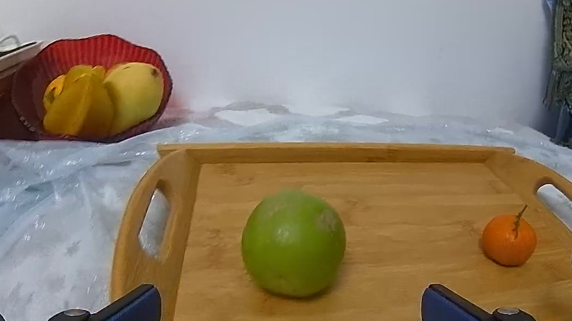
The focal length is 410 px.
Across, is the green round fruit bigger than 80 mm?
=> No
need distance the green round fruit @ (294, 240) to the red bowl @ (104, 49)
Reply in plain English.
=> 489 mm or so.
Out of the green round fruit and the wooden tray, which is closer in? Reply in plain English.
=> The green round fruit is closest.
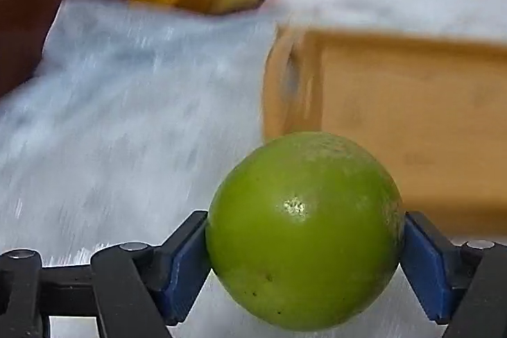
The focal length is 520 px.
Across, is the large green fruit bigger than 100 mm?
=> No
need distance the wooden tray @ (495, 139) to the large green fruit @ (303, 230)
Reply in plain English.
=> 238 mm or so.
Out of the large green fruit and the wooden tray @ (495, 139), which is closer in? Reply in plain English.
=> The large green fruit is closest.
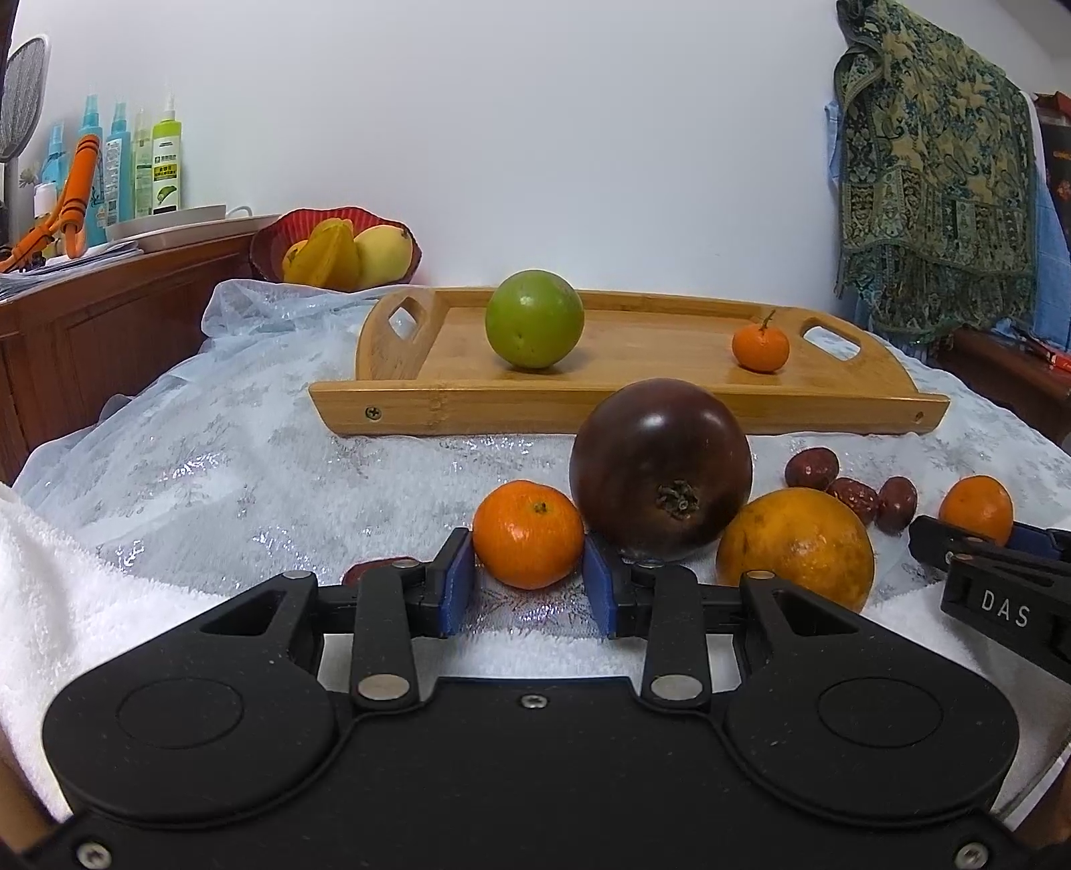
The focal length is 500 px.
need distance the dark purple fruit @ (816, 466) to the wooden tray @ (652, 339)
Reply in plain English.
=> 199 mm or so.
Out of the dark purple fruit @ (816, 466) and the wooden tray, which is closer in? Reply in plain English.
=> The dark purple fruit is closest.
